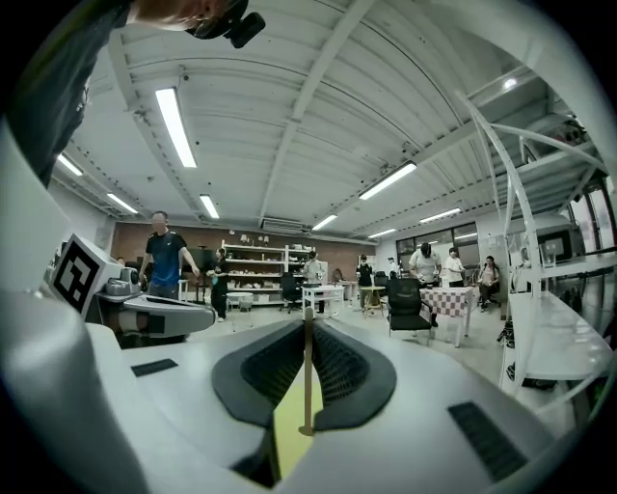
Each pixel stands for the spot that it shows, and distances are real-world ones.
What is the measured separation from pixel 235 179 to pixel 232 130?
45.09 inches

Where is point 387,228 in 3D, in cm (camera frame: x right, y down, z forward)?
(263.4, -67.5, 458.0)

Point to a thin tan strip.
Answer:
(308, 377)

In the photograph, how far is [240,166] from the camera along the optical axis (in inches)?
84.41

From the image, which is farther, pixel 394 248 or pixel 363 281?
pixel 394 248

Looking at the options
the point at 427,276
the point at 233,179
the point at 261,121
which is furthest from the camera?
the point at 233,179

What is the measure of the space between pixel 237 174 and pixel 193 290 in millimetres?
3535

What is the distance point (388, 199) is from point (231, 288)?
185.19 inches

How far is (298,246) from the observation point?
463.1 cm

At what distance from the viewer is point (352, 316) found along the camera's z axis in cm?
317.1

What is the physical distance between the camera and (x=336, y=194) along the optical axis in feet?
10.279

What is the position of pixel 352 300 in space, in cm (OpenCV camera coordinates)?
(154.4, 189.7, 496.9)

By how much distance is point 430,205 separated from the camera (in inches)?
121.59

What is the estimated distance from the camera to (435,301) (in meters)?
1.548

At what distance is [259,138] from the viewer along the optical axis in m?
1.639

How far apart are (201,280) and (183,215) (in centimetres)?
204.7

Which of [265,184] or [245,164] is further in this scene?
[265,184]

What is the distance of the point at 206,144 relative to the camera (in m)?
1.557
